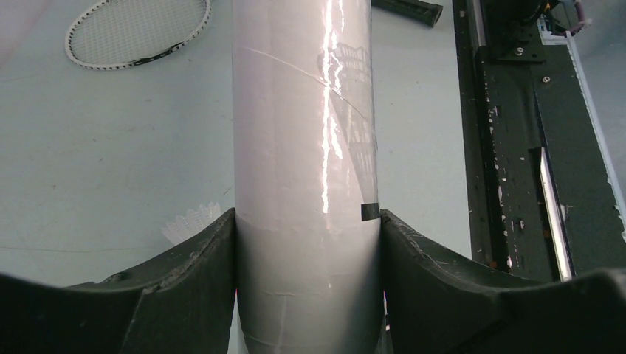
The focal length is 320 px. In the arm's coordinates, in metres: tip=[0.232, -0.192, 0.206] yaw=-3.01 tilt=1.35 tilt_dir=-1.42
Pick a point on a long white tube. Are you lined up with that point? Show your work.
Long white tube: at (305, 140)
Where the gripper would land if lowered straight down: (311, 215)
Gap right in the picture: about 0.003 m
Gap up in the picture: about 0.009 m
Picture right, in the arm's axes = (cos(yaw), sin(yaw)) = (cos(-3.01), sin(-3.01)) = (-0.991, -0.131)
Picture up, in the arm's axes = (-sin(yaw), cos(yaw)) = (0.131, -0.991)
Move = gap right * picture right + gap up * picture up = 0.003 * (-0.991, -0.131) + 0.009 * (0.131, -0.991) = (-0.002, -0.009) m
Goal = tip + move = (0.232, -0.192) + (-0.002, -0.009) = (0.230, -0.201) m
Distance to move = sqrt((-0.002)^2 + (-0.009)^2) = 0.009 m
Lined up (within 0.02 m)? 0.009 < 0.02, so yes
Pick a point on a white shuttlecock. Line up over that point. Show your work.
White shuttlecock: at (179, 230)
Where the gripper would land if lowered straight down: (311, 215)
Gap right in the picture: about -0.169 m
Gap up in the picture: about 0.060 m (measured in the arm's xy plane; from this camera angle, the point appears below the landing spot)
Picture right, in the arm's axes = (cos(yaw), sin(yaw)) = (cos(-3.01), sin(-3.01)) = (-0.991, -0.131)
Picture up, in the arm's axes = (-sin(yaw), cos(yaw)) = (0.131, -0.991)
Move = gap right * picture right + gap up * picture up = -0.169 * (-0.991, -0.131) + 0.060 * (0.131, -0.991) = (0.175, -0.037) m
Goal = tip + move = (0.232, -0.192) + (0.175, -0.037) = (0.407, -0.229) m
Distance to move = sqrt(0.175^2 + (-0.037)^2) = 0.179 m
Already lined up (within 0.02 m)? 0.179 >= 0.02, so no
